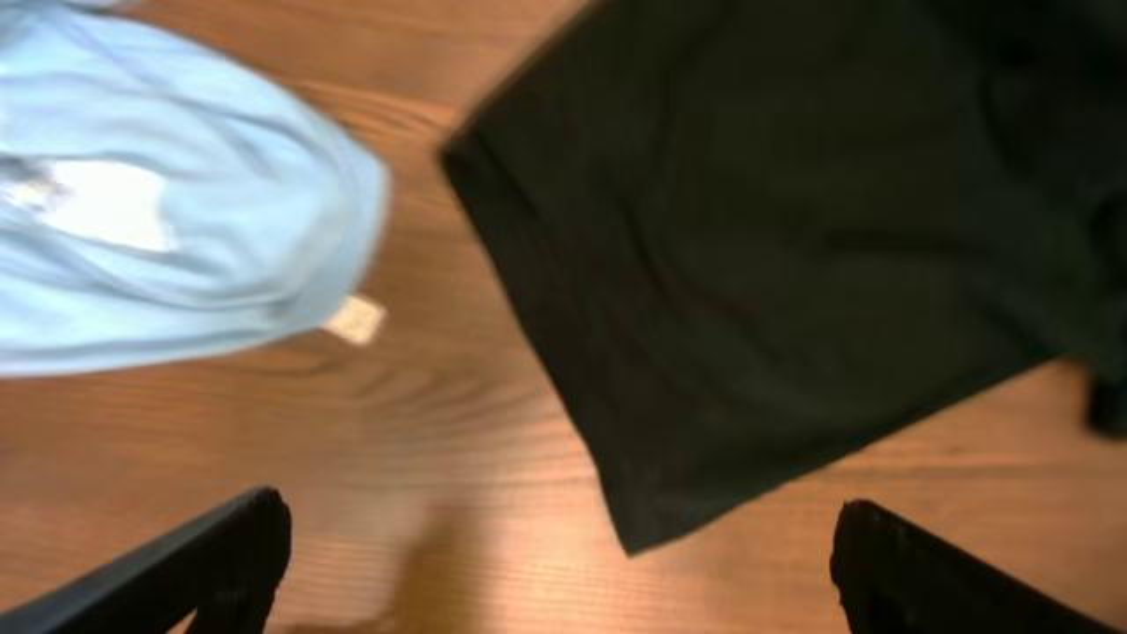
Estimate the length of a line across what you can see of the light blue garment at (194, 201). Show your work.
Physical size ~ 17.7 cm
Opposite edges: (194, 44), (194, 356)
Size in the image = 356 - 44 = 312 px
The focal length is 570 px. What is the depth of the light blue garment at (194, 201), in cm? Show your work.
Distance from the camera = focal length * physical size / size in the image = 570 * 17.7 / 312 = 32.3 cm
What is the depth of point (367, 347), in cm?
36.2
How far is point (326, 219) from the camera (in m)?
0.339
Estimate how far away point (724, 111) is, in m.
0.355
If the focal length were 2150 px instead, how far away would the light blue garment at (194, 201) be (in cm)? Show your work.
Distance from the camera = focal length * physical size / size in the image = 2150 * 17.7 / 312 = 122.0 cm
